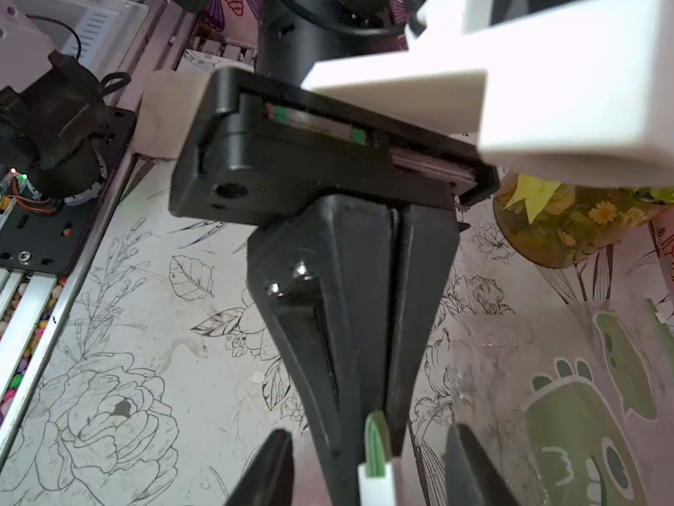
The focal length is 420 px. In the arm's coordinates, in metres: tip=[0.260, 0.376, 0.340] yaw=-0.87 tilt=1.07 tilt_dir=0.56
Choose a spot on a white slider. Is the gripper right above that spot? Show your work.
White slider: pixel (378, 498)
Where the gripper would land: (361, 457)
Error right in the picture ≈ 0.004 m
Error up in the picture ≈ -0.008 m
Picture right, in the arm's axes = (cos(yaw), sin(yaw)) = (cos(-0.87), sin(-0.87)) = (0.645, -0.764)
Picture up, in the arm's axes = (-sin(yaw), cos(yaw)) = (0.764, 0.645)
Move = error right · picture right + error up · picture up = 0.004 · (0.645, -0.764) + (-0.008) · (0.764, 0.645) = (-0.004, -0.008) m
Goal = tip + move = (0.260, 0.376) + (-0.004, -0.008) = (0.256, 0.368) m
Distance to move = √((-0.004)² + (-0.008)²) = 0.009 m
Lined up (within 0.02 m)? 0.009 < 0.02, so yes
